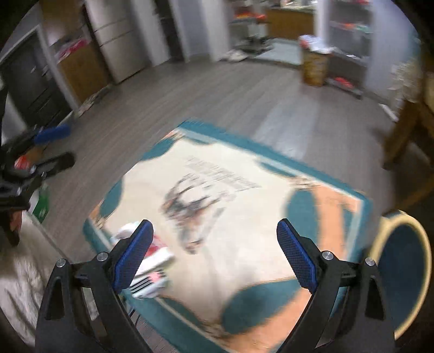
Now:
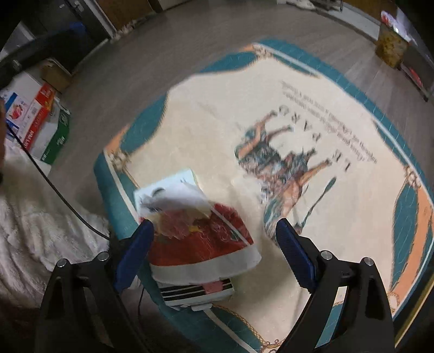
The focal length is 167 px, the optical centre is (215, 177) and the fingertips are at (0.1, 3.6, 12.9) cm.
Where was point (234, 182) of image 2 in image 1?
[160, 224]
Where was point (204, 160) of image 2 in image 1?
[145, 214]
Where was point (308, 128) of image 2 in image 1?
[204, 182]
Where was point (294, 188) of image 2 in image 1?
[195, 220]
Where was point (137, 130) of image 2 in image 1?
[108, 202]
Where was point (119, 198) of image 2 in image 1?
[102, 244]
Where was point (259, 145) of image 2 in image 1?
[174, 201]
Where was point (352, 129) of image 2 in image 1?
[236, 172]
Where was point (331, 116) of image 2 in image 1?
[221, 169]
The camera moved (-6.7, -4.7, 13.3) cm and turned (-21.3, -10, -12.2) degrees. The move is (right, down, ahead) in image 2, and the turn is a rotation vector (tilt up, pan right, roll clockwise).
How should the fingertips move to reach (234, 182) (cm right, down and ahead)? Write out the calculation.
Same point in image 1: (160, 224)
Lens distortion: too large to triangulate
Estimated depth ≈ 16.9 cm
Right of the camera = (x − centre x) × depth / focal length = (234 − 215) × 16.9 / 167 = 1.9 cm
Down from the camera = (y − centre y) × depth / focal length = (182 − 177) × 16.9 / 167 = 0.5 cm
From the fingertips = (right, down, depth) − fingertips = (1.9, 0.5, 16.9) − (0.1, 3.6, 12.9) = (1.8, -3.1, 4.0) cm
Would closing now pinch that exact spot? no
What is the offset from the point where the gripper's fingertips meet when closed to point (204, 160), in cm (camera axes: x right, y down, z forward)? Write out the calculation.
Same point in image 1: (145, 214)
Lens distortion: too large to triangulate
Estimated depth ≈ 18.3 cm
Right of the camera = (x − centre x) × depth / focal length = (204 − 215) × 18.3 / 167 = -1.2 cm
Down from the camera = (y − centre y) × depth / focal length = (160 − 177) × 18.3 / 167 = -1.9 cm
From the fingertips = (right, down, depth) − fingertips = (-1.2, -1.9, 18.3) − (0.1, 3.6, 12.9) = (-1.3, -5.5, 5.4) cm
Would closing now pinch that exact spot? no
